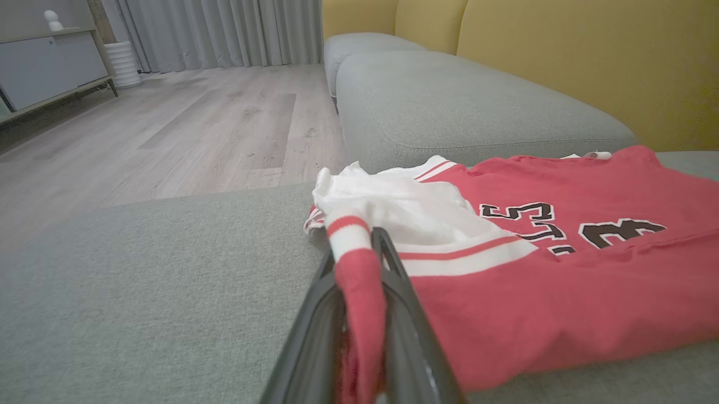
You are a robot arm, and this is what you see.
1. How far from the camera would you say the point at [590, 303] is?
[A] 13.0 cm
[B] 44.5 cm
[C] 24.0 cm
[A] 13.0 cm
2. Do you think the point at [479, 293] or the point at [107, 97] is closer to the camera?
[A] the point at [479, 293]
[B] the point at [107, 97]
[A] the point at [479, 293]
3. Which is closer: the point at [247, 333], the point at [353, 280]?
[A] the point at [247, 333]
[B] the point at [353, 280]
[B] the point at [353, 280]
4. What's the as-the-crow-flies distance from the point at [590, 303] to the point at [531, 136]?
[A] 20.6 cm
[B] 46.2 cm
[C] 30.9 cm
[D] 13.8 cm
[B] 46.2 cm
